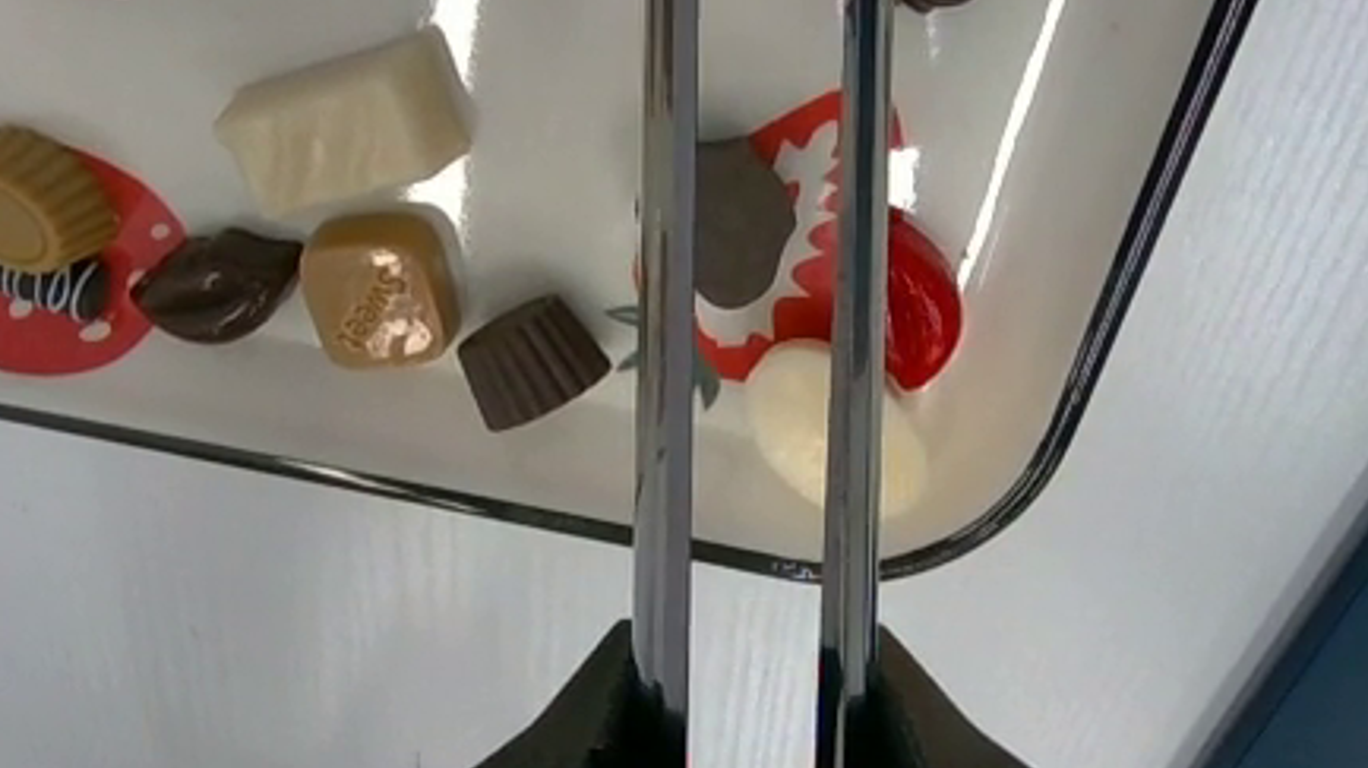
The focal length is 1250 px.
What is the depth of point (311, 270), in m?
0.218
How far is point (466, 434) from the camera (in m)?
0.242
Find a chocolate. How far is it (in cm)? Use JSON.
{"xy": [380, 286], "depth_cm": 21.9}
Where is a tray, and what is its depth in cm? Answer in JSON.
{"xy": [554, 153], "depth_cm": 21.4}
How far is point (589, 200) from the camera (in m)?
0.219
